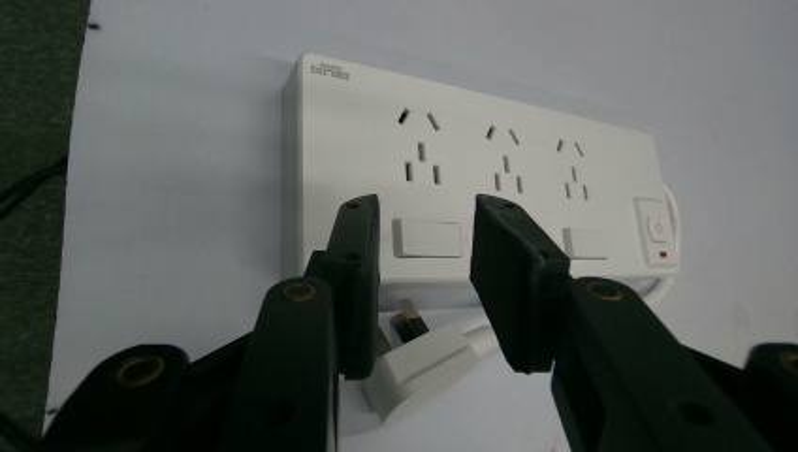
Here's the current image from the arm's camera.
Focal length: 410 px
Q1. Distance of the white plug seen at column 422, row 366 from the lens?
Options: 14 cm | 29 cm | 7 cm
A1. 14 cm

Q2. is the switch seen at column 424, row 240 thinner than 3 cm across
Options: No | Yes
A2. Yes

